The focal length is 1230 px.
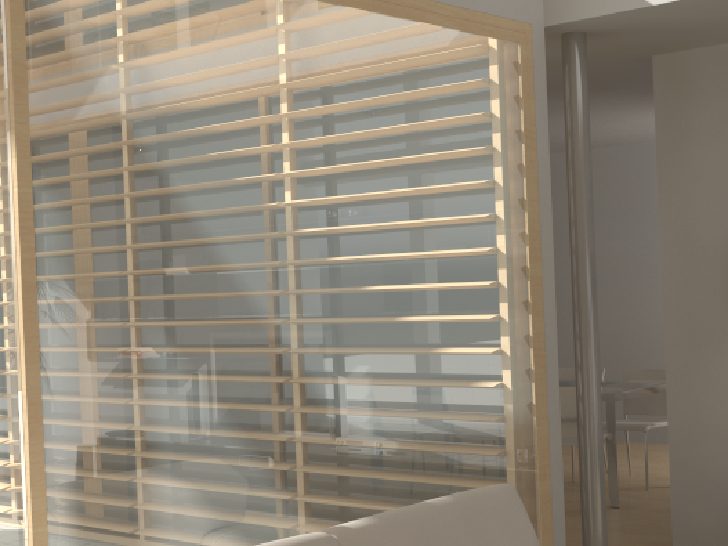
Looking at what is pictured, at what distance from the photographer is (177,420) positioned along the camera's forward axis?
160 inches

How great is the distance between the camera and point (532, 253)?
5.57m

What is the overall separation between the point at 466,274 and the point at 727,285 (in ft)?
5.91

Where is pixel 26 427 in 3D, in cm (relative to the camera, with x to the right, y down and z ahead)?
(-99, 45, 366)

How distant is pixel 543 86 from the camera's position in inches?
224

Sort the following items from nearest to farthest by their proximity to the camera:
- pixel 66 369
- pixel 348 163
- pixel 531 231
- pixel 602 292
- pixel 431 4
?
pixel 66 369 < pixel 348 163 < pixel 431 4 < pixel 531 231 < pixel 602 292

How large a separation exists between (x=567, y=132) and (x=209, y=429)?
2.57 meters

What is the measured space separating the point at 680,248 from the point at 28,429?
12.8 ft

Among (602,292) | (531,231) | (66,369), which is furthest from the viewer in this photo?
(602,292)

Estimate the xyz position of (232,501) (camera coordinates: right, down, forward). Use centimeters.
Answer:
(-45, 78, 422)

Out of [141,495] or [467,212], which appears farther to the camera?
[467,212]

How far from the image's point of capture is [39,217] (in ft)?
12.2

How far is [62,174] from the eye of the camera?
378 centimetres

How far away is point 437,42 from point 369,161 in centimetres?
69

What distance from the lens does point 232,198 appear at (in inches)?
168

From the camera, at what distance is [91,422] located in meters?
3.82

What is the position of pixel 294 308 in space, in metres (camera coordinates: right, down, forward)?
(-0.25, 0.13, 4.47)

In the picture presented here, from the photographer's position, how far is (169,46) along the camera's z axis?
13.4ft

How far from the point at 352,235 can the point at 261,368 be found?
68 cm

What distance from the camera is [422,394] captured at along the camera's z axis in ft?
16.3

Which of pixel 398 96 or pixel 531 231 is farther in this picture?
pixel 531 231

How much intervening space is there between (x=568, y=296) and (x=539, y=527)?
240 inches
